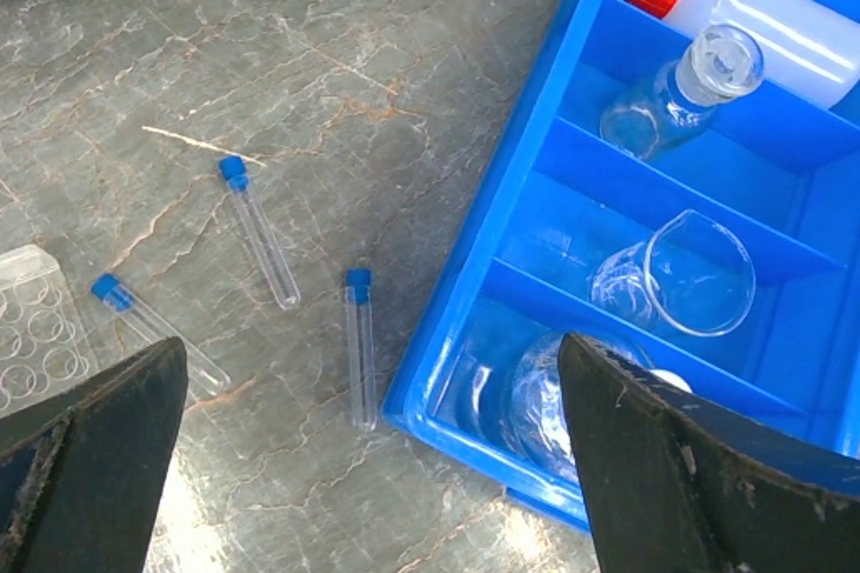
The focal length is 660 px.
Looking at the gripper, is the glassware at [672, 107] off to its left or its right?
Answer: right
Project the fingertip-to-glassware at [672, 107] vector onto the approach axis: how long is it in millimeters?
Answer: 203 mm
How big is the gap between the gripper tips and the blue tray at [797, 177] in millimeters?
Answer: 378 mm
